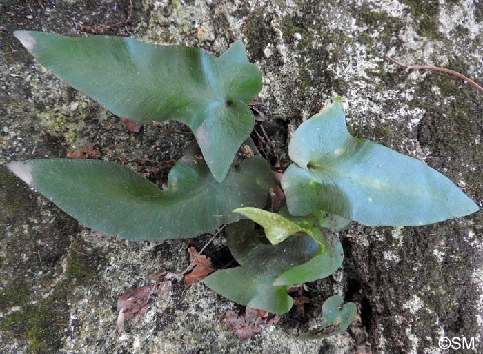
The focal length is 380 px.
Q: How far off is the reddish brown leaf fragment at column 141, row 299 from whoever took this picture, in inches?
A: 6.0 inches
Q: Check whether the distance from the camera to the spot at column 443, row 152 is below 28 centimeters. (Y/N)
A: Y
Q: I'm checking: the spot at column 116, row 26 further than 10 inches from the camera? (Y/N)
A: N
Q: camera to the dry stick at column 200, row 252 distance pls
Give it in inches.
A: 6.4 inches
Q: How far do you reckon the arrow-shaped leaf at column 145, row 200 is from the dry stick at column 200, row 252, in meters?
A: 0.040 meters
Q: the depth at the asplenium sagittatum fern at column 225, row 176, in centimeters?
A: 14.6 centimeters
